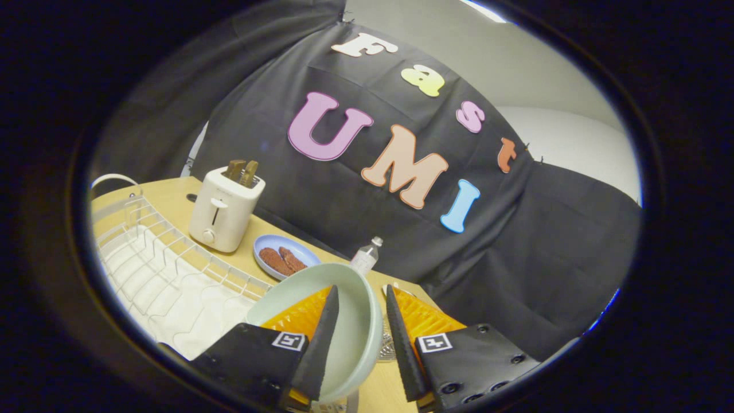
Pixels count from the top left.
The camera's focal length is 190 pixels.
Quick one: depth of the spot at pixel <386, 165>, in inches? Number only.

31.7

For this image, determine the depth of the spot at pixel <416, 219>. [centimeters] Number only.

89.2

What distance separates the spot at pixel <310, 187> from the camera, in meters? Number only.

0.747

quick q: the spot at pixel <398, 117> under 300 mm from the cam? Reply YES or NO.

NO

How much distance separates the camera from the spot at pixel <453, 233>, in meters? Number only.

0.964

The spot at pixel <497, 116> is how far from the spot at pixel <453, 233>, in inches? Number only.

40.3

